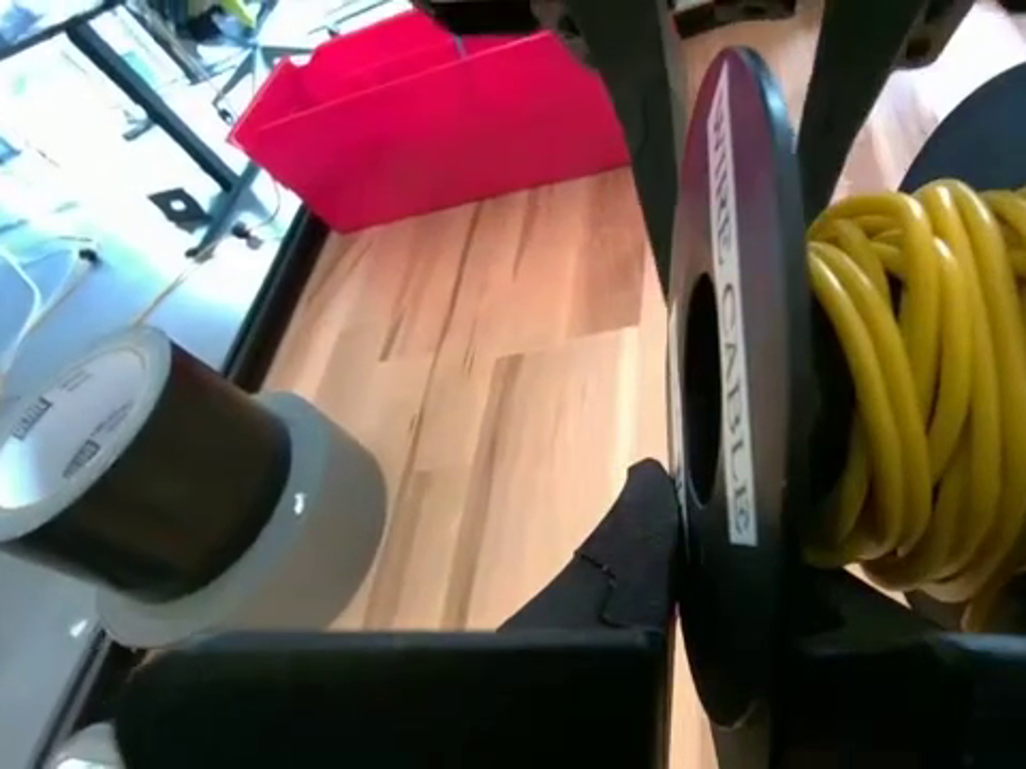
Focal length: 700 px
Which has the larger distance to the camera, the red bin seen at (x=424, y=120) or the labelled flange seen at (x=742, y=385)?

The red bin is further.

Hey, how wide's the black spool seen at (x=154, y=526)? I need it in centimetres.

Just about 12.2 centimetres.

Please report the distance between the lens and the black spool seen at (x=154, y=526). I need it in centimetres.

About 28.2 centimetres.

